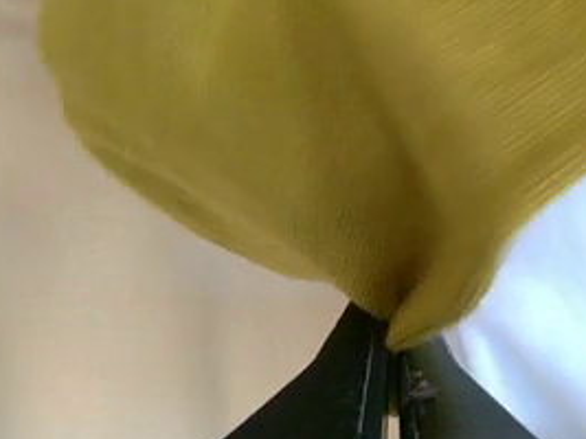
Is the spot at pixel 251,361 at less than 0.6 m from the camera?
Yes
Is the spot at pixel 565,361 at less than 0.12 m from the camera?
No
Is the spot at pixel 167,413 at less than 0.6 m from the camera?
Yes
Is the spot at pixel 257,137 at less than 0.069 m from the camera?
No
Is the spot at pixel 402,352 at less than 0.05 m from the camera?
No
